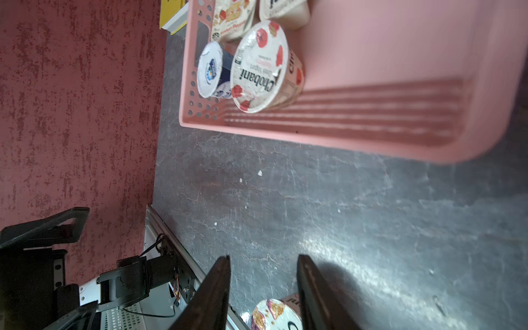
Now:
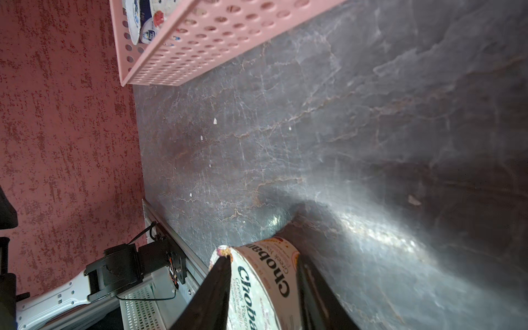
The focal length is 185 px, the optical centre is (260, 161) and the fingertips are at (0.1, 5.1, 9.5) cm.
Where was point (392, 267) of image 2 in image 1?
out of view
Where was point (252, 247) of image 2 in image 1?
[294, 301]
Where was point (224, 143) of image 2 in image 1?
[267, 195]
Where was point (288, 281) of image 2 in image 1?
out of view
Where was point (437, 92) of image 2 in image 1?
[464, 236]
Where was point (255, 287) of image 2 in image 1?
out of view
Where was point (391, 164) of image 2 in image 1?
[424, 271]
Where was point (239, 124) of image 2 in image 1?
[287, 186]
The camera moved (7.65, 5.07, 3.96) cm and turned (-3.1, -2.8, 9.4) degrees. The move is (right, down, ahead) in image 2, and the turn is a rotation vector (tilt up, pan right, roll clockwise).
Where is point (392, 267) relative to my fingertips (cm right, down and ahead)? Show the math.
In image 1: out of view, so can't triangulate
Depth ≈ 11.6 cm
Right of the camera ≈ 8.3 cm
Down from the camera ≈ 6.2 cm
From the fingertips = (right, down, depth) − fingertips = (8.3, 6.2, 11.6) − (0.1, 5.1, 9.5) = (8.2, 1.1, 2.1) cm
Between the fingers? no
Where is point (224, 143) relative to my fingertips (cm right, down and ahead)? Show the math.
In image 1: (267, 195)
Lens distortion: small
With the camera's turn undone = (267, 195) rotated by (3.1, 2.8, -9.4) degrees = (281, 183)
Shift in x = 281 − 224 = 57 px
Pixels from centre = 281 − 260 = 21 px
Depth = (focal length × move right − pixels from centre × move ahead) ÷ shift = (185 × 7.65 − 21 × 3.96) ÷ 57 = (1415.25 − 83.16) ÷ 57 = 1332.09 ÷ 57 = 23.4 cm
Right of the camera = (x − centre x) × depth ÷ focal length = (224 − 260) × 23.4 ÷ 185 = -4.6 cm
Down from the camera = (y − centre y) × depth ÷ focal length = (143 − 161) × 23.4 ÷ 185 = -2.3 cm
From the fingertips = (right, down, depth) − fingertips = (-4.6, -2.3, 23.4) − (0.1, 5.1, 9.5) = (-4.7, -7.4, 13.9) cm
Between the fingers? no
